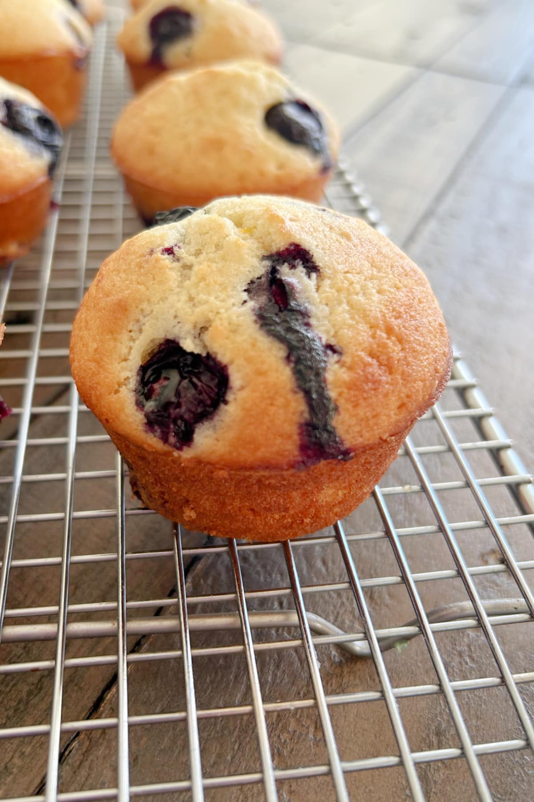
**The burst blueberry @ column 179, row 391 less wide than 0.03 m?**
yes

**Could you estimate how far the burst blueberry @ column 179, row 391 is from the camera? (in m) No need to be exact. Digits only.**
0.16

**What is the true length of the dark blueberry in muffin @ column 299, row 350, not its size in pixels? (in m) No need to be exact. Digits only.**
0.04

